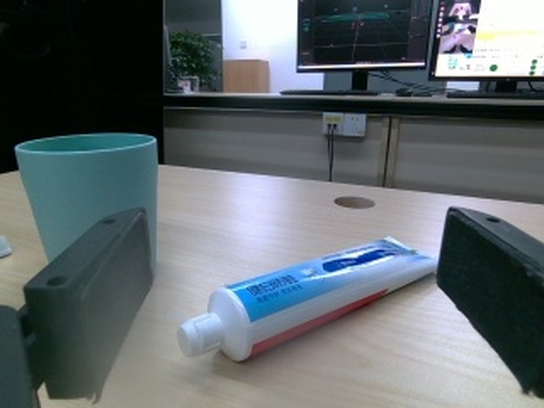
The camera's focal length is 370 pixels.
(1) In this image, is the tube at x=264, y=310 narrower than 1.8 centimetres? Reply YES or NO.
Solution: NO
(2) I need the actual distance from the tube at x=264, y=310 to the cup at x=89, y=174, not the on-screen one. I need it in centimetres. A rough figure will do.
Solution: That's roughly 12 centimetres.
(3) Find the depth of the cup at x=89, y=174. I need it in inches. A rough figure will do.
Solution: Looks like 8 inches.
